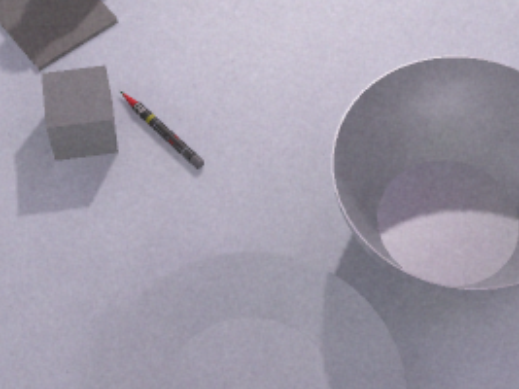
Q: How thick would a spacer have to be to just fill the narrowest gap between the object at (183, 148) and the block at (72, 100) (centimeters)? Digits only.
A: 0.9
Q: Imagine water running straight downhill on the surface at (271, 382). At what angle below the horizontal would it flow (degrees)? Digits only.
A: 0
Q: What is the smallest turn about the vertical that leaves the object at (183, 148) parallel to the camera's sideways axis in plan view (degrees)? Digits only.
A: 46
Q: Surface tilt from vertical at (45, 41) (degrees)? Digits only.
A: 90
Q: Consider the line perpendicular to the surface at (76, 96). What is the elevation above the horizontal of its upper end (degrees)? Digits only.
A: 90
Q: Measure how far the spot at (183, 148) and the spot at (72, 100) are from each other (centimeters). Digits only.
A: 10.3
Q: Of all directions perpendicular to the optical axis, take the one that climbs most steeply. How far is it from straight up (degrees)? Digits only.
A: 62
